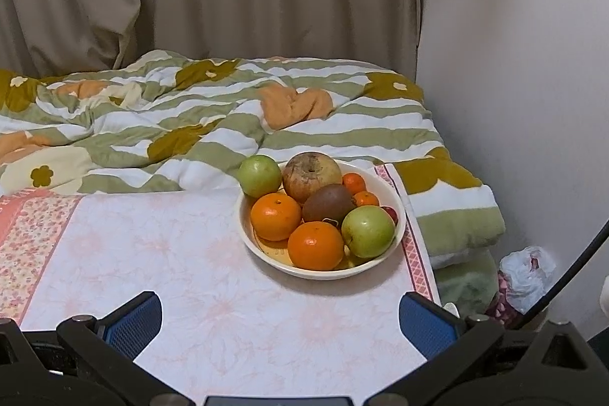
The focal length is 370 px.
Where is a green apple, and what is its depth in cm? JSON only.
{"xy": [368, 227], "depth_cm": 37.0}
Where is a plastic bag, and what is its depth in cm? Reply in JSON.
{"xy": [529, 270], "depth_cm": 69.6}
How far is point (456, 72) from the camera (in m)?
1.057
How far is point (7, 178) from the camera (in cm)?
81.9
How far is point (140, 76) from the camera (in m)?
1.271
